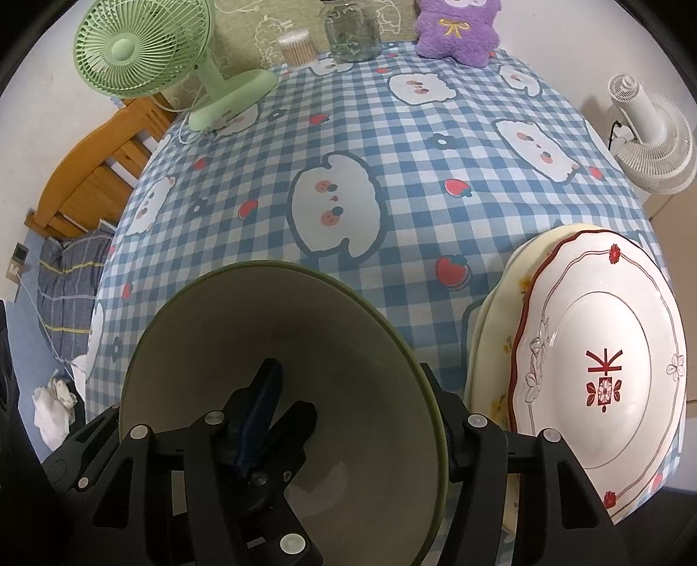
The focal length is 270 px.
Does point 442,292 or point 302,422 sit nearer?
point 302,422

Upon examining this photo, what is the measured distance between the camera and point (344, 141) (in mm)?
237

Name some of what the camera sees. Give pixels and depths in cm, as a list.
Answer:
- plain cream plate (492, 327): 11.7 cm
- blue-and-white checked tablecloth (348, 130): 24.2 cm

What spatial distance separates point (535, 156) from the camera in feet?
0.626

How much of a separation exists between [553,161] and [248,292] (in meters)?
0.298

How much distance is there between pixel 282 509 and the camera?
2.45 inches

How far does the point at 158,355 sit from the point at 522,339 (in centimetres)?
16.3

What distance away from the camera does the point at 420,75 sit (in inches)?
10.46

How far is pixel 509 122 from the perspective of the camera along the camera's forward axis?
21.1cm

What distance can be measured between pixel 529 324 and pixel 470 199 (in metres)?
0.126

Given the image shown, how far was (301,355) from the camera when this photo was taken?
4.45 inches

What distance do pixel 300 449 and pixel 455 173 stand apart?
0.749 ft

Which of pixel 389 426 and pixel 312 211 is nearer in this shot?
pixel 389 426

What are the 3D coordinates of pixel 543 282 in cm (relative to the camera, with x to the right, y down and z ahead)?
(9.8, -0.8, 10.7)

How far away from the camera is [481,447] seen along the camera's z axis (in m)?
0.059

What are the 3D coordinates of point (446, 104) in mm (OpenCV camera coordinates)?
(115, -225, 234)

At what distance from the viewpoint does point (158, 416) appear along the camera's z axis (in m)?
0.094

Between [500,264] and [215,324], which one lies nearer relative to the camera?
[215,324]
